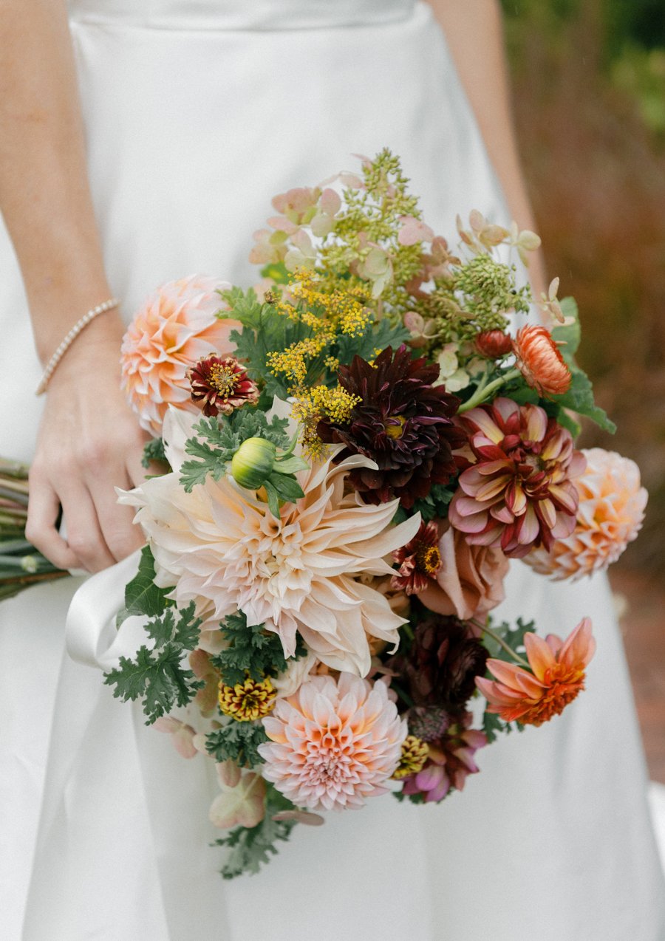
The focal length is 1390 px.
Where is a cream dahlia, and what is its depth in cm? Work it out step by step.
Position in the image: (278, 558)
Opposite edges: (120, 498), (403, 620)
Span in pixels = sqrt((403 - 120)^2 + (620 - 498)^2) = 308 px
Actual span ≈ 16.6 cm
Distance = focal length * actual span / span in pixels = 1390 * 16.6 / 308 = 74.9 cm
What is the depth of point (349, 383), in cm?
74.8
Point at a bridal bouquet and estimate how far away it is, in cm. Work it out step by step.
Position in the image: (360, 507)
Opposite edges: (264, 862), (394, 156)
Span in pixels = sqrt((394 - 264)^2 + (862 - 156)^2) = 718 px
Actual span ≈ 40.8 cm
Distance = focal length * actual span / span in pixels = 1390 * 40.8 / 718 = 79.0 cm
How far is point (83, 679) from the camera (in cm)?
91.3
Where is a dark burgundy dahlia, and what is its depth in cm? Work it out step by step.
Position in the image: (397, 426)
Opposite edges: (384, 349), (408, 505)
Span in pixels = sqrt((408 - 384)^2 + (505 - 349)^2) = 158 px
Actual span ≈ 8.5 cm
Distance = focal length * actual span / span in pixels = 1390 * 8.5 / 158 = 74.8 cm
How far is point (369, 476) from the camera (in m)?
0.749
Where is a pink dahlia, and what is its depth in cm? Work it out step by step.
Position in the image: (517, 479)
Opposite edges: (515, 402), (515, 556)
Span in pixels = 556 - 402 = 154 px
Actual span ≈ 8.6 cm
Distance = focal length * actual span / span in pixels = 1390 * 8.6 / 154 = 77.6 cm
